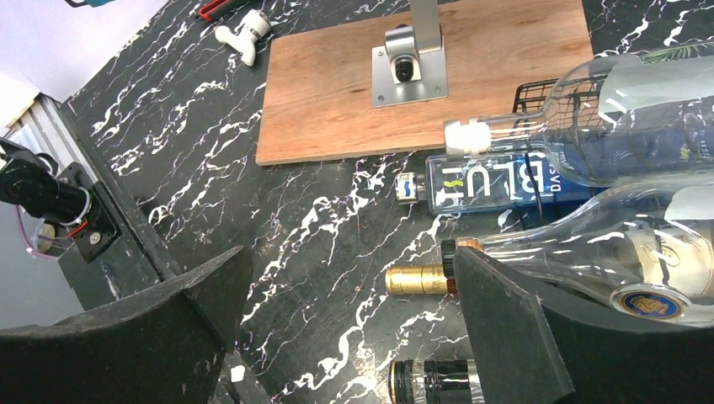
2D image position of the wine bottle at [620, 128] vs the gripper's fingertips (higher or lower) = higher
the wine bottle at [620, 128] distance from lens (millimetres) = 234
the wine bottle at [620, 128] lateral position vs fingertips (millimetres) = 174 right
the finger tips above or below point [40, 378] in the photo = above
